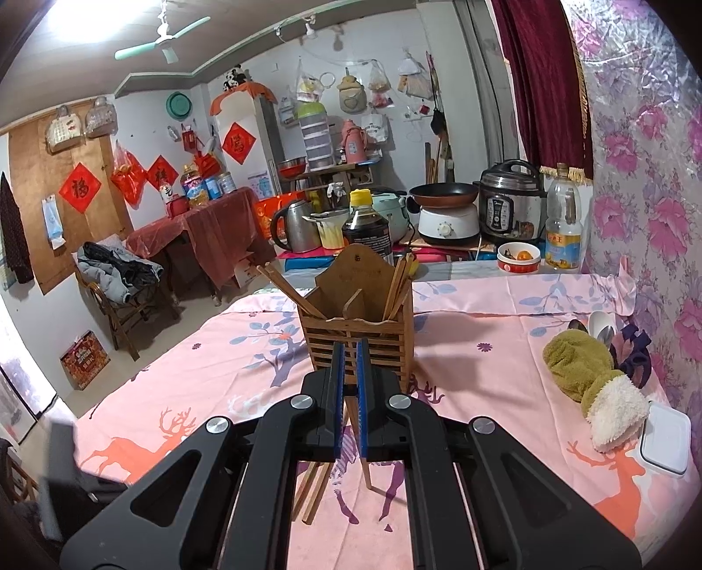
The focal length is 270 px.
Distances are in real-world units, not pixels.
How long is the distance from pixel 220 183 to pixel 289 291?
200.0cm

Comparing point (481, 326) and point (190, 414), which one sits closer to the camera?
point (190, 414)

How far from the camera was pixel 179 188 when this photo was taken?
1.625 m

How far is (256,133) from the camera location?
6.989 ft

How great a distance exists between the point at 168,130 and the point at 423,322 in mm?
3125

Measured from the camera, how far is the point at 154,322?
1881mm

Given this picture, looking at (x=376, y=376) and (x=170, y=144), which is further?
(x=170, y=144)

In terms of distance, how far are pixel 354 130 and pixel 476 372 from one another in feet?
6.716

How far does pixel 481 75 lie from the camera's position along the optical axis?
4.938 ft

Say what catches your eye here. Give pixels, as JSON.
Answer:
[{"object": "white lidded box", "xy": [664, 438]}]

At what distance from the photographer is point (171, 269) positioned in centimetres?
201.5

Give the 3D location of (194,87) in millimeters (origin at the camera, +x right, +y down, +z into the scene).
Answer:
(-1860, -2282, 2173)

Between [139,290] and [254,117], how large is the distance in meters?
1.774

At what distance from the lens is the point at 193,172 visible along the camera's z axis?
162.0cm

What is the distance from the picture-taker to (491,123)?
1.687 metres

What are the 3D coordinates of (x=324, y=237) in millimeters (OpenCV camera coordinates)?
(-114, -178, 1113)

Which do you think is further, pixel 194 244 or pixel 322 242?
pixel 194 244

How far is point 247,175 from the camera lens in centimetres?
236.6
